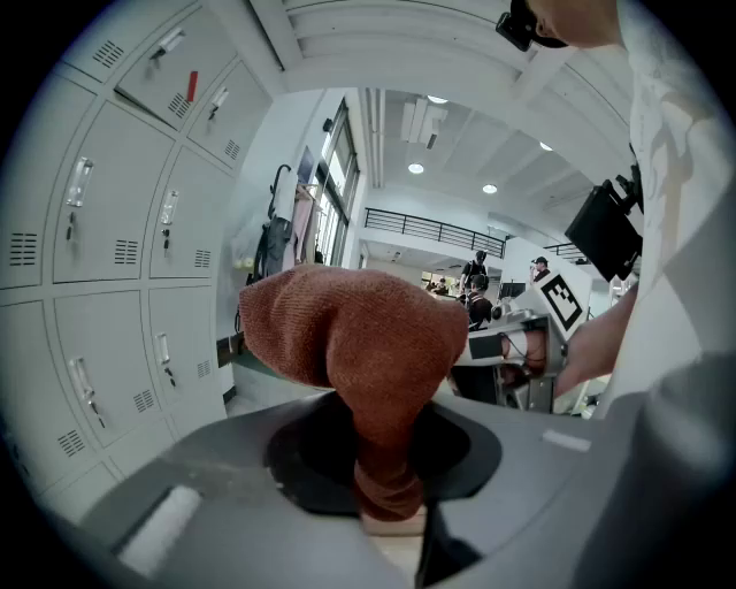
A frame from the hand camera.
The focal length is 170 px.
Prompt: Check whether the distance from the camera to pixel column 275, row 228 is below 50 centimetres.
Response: nope

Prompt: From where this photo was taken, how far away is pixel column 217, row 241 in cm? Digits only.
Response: 53.7

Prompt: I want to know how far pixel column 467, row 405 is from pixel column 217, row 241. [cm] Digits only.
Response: 85.2

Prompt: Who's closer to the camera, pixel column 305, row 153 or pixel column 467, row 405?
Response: pixel column 467, row 405

